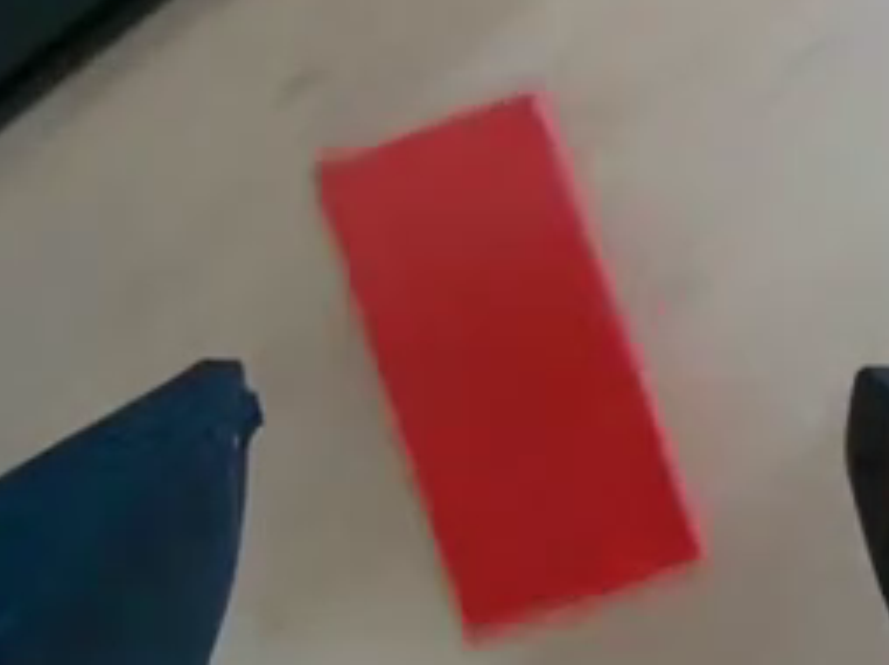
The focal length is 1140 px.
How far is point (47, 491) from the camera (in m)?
0.08
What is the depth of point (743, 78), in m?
0.15
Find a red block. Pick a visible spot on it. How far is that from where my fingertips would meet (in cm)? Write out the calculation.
Where the fingertips would meet: pixel (548, 428), depth ≈ 11.0 cm
Red block: pixel (477, 274), depth ≈ 13.8 cm
Forward = object depth - fingertip depth = 13.8 - 11.0 = 2.8 cm
Right of the fingertips ≈ -0.6 cm
Down from the fingertips ≈ -1.4 cm
Distance = √(forward² + right² + down²) = √(2.8² + (-0.6)² + (-1.4)²) = 3.2 cm
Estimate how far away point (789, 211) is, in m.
0.15
